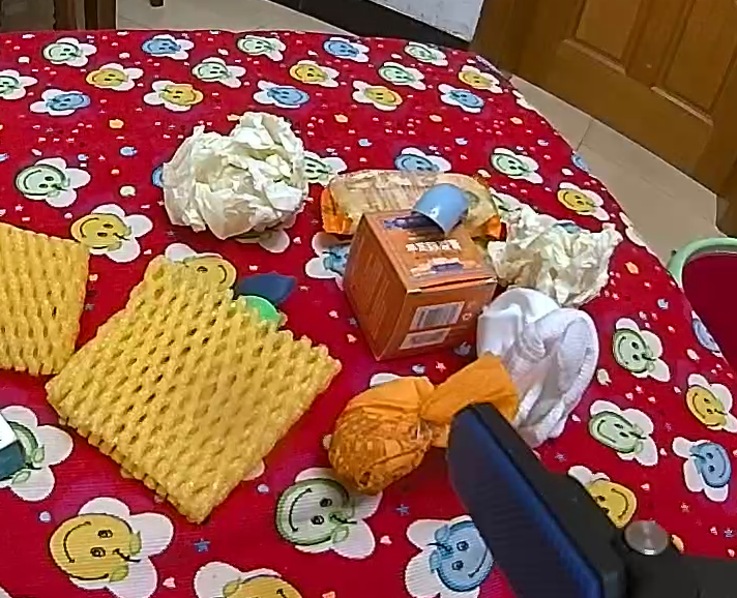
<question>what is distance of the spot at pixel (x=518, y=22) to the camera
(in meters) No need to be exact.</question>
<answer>1.72 m</answer>
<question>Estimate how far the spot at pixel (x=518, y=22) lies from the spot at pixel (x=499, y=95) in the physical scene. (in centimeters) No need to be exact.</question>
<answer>142 cm</answer>
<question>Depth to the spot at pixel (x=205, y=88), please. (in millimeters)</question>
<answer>396 mm</answer>
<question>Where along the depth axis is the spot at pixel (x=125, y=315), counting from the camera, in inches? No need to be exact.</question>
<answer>9 in</answer>
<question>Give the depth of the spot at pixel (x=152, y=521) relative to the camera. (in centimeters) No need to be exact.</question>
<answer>19 cm</answer>
